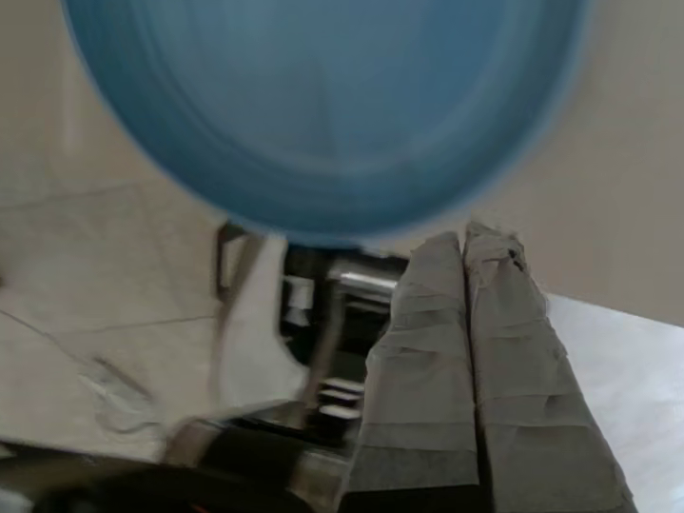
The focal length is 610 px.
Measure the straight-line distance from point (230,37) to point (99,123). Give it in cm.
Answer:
Approx. 7cm
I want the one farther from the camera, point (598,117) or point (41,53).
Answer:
Point (41,53)
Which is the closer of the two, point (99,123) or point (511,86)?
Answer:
Point (511,86)
